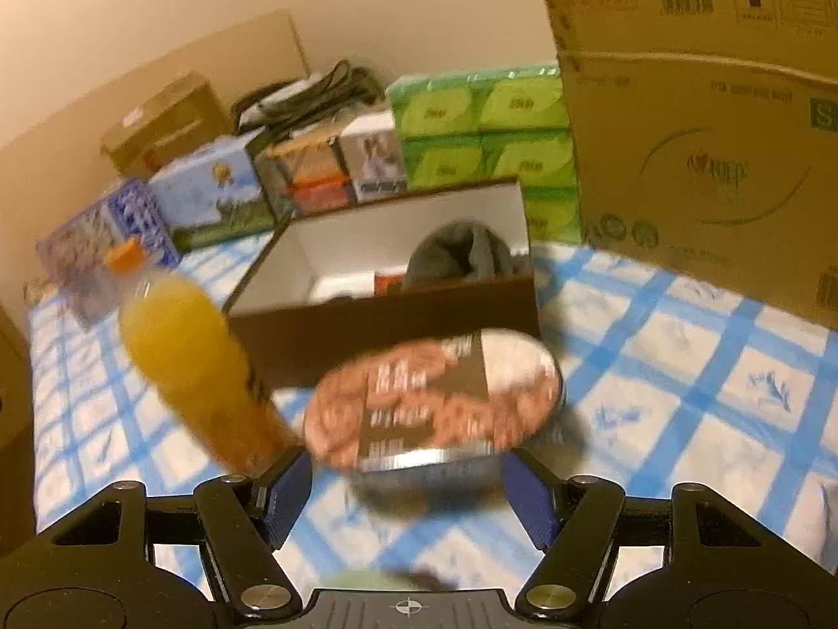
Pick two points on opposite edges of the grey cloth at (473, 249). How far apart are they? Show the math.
Physical size ≈ 11.5 cm
Edges: (411, 257), (507, 246)
Size in the image = sqrt((507 - 411)^2 + (257 - 246)^2) = 97 px
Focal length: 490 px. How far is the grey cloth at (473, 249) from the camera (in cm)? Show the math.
Distance = focal length * physical size / size in the image = 490 * 11.5 / 97 = 58.1 cm
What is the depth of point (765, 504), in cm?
29.6
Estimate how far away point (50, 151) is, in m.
1.269
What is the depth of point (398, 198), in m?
0.648
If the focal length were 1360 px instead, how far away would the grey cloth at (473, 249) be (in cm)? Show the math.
Distance = focal length * physical size / size in the image = 1360 * 11.5 / 97 = 161.2 cm
